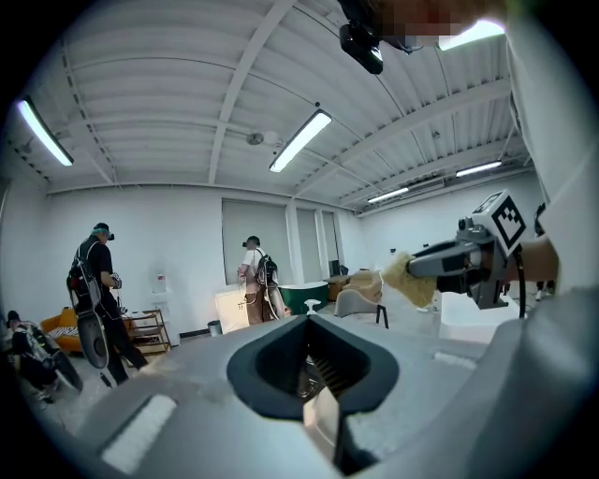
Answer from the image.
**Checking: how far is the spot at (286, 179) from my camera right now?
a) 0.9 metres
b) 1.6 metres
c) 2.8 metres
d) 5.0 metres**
c)

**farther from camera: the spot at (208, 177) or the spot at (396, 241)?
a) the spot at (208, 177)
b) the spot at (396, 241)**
b)

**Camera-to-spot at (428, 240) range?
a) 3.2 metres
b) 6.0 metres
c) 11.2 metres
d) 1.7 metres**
a)

